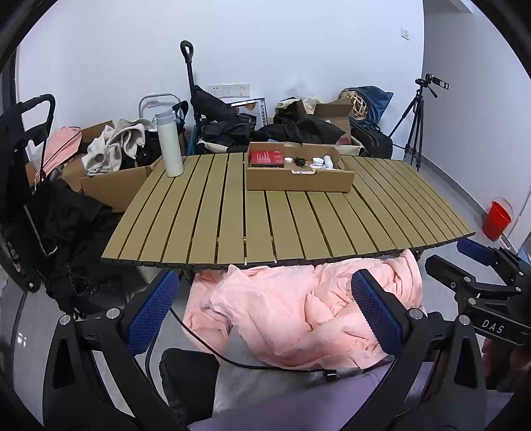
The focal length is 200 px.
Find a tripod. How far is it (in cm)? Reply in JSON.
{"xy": [415, 126], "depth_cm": 102.4}
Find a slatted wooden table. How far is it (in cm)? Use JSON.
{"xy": [288, 228], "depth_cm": 45.3}
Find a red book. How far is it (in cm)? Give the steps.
Position in the image: (266, 158)
Edge pixels: (249, 159), (283, 159)
Span in the image = 283 − 249 = 34 px
Real span ≈ 10.7 cm
Depth = focal length × real span ÷ span in the image = 200 × 10.7 ÷ 34 = 62.9 cm
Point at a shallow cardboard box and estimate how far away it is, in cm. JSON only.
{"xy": [298, 180], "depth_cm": 54.4}
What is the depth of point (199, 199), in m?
0.53
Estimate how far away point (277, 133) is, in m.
0.94
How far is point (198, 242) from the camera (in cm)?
41.8
